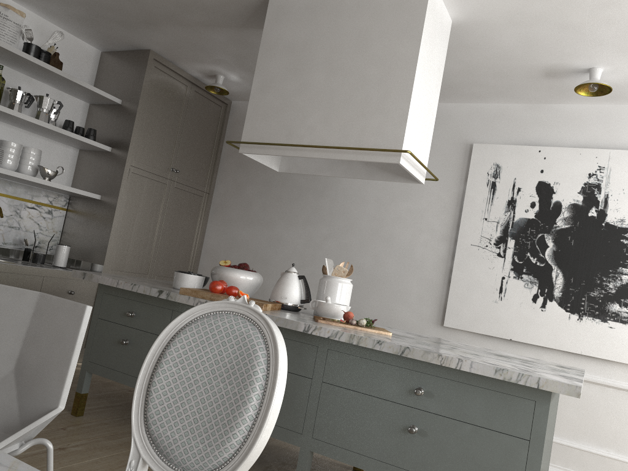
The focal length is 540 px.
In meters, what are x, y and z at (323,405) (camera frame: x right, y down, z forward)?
(0.04, 0.67, 2.15)

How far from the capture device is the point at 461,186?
3.92 metres

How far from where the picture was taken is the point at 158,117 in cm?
428

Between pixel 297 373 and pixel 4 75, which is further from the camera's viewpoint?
pixel 4 75

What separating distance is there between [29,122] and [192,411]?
122 inches

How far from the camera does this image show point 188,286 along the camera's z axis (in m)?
2.72

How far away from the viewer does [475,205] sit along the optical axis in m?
3.81

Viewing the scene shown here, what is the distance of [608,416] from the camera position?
330 cm

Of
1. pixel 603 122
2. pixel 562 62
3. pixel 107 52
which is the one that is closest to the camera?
pixel 562 62

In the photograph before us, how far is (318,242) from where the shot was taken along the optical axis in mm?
4374

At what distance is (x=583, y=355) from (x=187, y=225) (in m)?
3.20

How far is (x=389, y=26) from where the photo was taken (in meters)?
2.59

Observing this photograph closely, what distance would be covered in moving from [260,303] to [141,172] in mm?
2260

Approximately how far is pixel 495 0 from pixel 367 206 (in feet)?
6.26

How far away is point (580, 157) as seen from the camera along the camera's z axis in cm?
355

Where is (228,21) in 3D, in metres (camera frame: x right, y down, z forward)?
(-0.53, -1.33, 3.39)

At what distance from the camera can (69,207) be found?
4221mm

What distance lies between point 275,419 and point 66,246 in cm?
332

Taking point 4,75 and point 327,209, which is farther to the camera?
point 327,209

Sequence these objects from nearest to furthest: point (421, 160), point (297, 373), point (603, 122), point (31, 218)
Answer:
point (297, 373) → point (421, 160) → point (603, 122) → point (31, 218)

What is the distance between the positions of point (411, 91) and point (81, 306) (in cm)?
177

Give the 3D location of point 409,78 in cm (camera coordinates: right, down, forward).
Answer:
(44, -72, 250)
